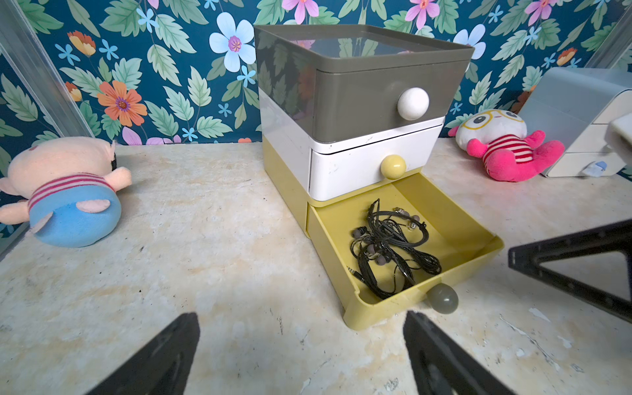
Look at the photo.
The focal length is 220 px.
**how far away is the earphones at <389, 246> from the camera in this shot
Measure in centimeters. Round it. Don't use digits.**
twenty-nine centimetres

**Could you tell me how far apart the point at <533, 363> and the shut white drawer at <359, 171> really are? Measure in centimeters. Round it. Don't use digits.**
twenty-five centimetres

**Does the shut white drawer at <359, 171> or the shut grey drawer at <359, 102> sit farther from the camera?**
the shut white drawer

